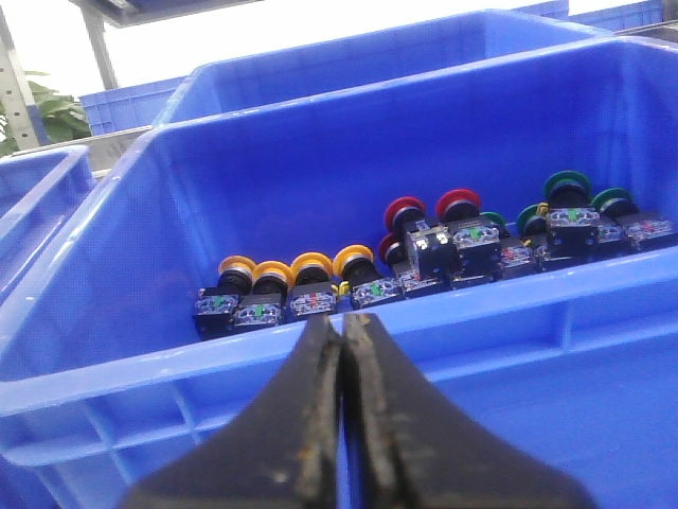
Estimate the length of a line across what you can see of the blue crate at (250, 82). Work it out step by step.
Actual span ≈ 43.2 cm
Opposite edges: (170, 97), (557, 22)
Span in the image = √((557 − 170)² + (97 − 22)²) = 394 px
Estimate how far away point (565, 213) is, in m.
0.41
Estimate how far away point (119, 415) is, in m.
0.18
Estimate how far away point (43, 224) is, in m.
0.35
